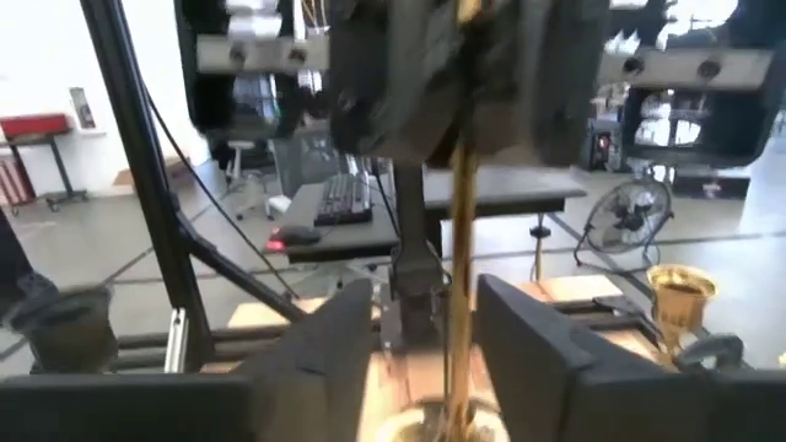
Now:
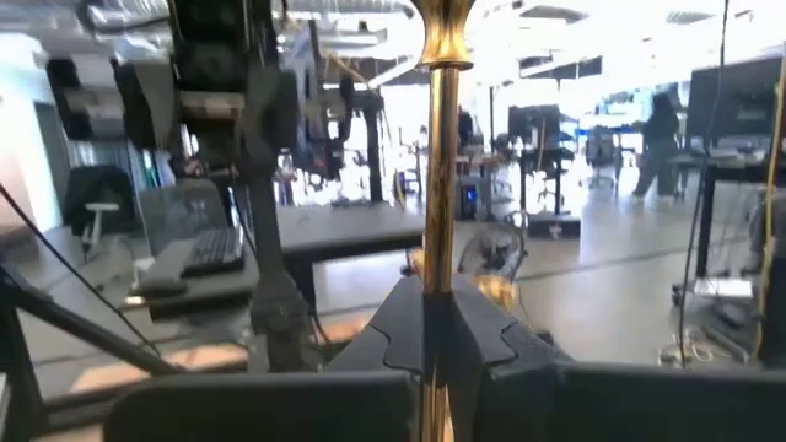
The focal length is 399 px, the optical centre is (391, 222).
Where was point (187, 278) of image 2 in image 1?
[320, 226]
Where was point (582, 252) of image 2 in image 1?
[745, 217]
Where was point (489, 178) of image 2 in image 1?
[627, 123]
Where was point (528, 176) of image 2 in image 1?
[682, 121]
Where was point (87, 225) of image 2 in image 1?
[230, 161]
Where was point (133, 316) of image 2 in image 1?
[273, 258]
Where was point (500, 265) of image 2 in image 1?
[636, 227]
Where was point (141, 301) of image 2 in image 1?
[281, 246]
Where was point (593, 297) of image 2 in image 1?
[755, 274]
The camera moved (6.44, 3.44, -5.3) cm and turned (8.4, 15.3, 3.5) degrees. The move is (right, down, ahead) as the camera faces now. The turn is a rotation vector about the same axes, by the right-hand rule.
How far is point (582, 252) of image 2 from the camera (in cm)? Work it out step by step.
Same point in image 1: (745, 217)
Lens distortion: small
Without the rotation = (745, 217) rotated by (-8.4, -15.3, -3.5) degrees = (590, 257)
Disparity in x = 590 - 582 = 8 px, too small to triangulate
Estimated depth ≈ 389.4 cm
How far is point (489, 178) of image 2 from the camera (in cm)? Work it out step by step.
Same point in image 1: (627, 123)
Lens distortion: small
Without the rotation = (627, 123) rotated by (-8.4, -15.3, -3.5) degrees = (492, 181)
Disparity in x = 492 - 489 = 3 px, too small to triangulate
Estimated depth ≈ 449.7 cm
